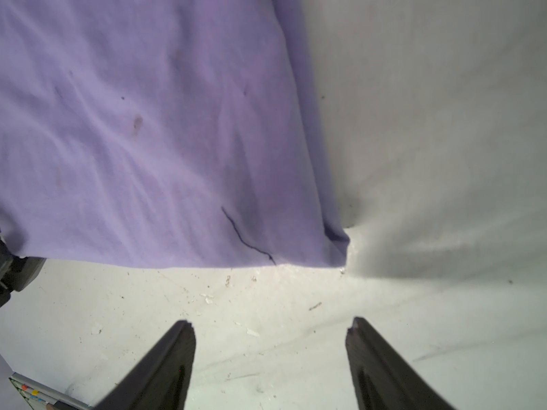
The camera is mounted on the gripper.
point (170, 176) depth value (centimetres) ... 10.4
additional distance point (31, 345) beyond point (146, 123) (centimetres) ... 29.0
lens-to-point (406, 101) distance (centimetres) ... 8.2
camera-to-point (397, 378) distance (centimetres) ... 6.5
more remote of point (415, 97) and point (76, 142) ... point (76, 142)
